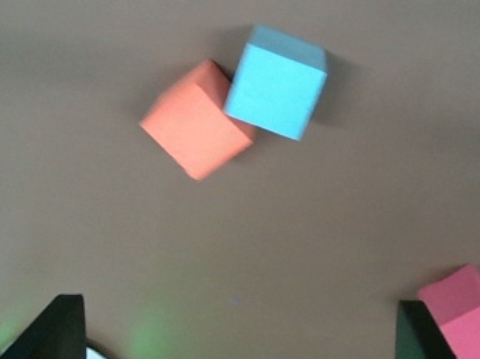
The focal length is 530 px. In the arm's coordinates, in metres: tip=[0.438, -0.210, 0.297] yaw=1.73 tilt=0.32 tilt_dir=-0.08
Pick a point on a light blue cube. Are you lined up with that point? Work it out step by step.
Light blue cube: at (278, 82)
Where the gripper would land: (286, 82)
Gap right in the picture ~ -0.005 m
Gap up in the picture ~ 0.000 m
Picture right, in the arm's axes = (cos(yaw), sin(yaw)) = (cos(1.73), sin(1.73)) = (-0.159, 0.987)
Picture up, in the arm's axes = (-sin(yaw), cos(yaw)) = (-0.987, -0.159)
Move = gap right * picture right + gap up * picture up = -0.005 * (-0.159, 0.987) + 0.000 * (-0.987, -0.159) = (0.001, -0.005) m
Goal = tip + move = (0.438, -0.210) + (0.001, -0.005) = (0.439, -0.215) m
Distance to move = sqrt(0.001**2 + (-0.005)**2) = 0.005 m
Lined up (within 0.02 m)? 0.005 < 0.02, so yes
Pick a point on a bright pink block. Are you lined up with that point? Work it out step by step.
Bright pink block: at (469, 311)
Where the gripper would land: (286, 82)
Gap right in the picture ~ 0.160 m
Gap up in the picture ~ -0.214 m
Picture right, in the arm's axes = (cos(yaw), sin(yaw)) = (cos(1.73), sin(1.73)) = (-0.159, 0.987)
Picture up, in the arm's axes = (-sin(yaw), cos(yaw)) = (-0.987, -0.159)
Move = gap right * picture right + gap up * picture up = 0.160 * (-0.159, 0.987) + (-0.214) * (-0.987, -0.159) = (0.186, 0.192) m
Goal = tip + move = (0.438, -0.210) + (0.186, 0.192) = (0.624, -0.018) m
Distance to move = sqrt(0.186**2 + 0.192**2) = 0.267 m
Lined up (within 0.02 m)? 0.267 >= 0.02, so no
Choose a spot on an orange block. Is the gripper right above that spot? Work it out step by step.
Orange block: at (186, 120)
Where the gripper would land: (286, 82)
Gap right in the picture ~ -0.076 m
Gap up in the picture ~ -0.032 m
Picture right, in the arm's axes = (cos(yaw), sin(yaw)) = (cos(1.73), sin(1.73)) = (-0.159, 0.987)
Picture up, in the arm's axes = (-sin(yaw), cos(yaw)) = (-0.987, -0.159)
Move = gap right * picture right + gap up * picture up = -0.076 * (-0.159, 0.987) + (-0.032) * (-0.987, -0.159) = (0.044, -0.070) m
Goal = tip + move = (0.438, -0.210) + (0.044, -0.070) = (0.482, -0.280) m
Distance to move = sqrt(0.044**2 + (-0.070)**2) = 0.083 m
Lined up (within 0.02 m)? 0.083 >= 0.02, so no
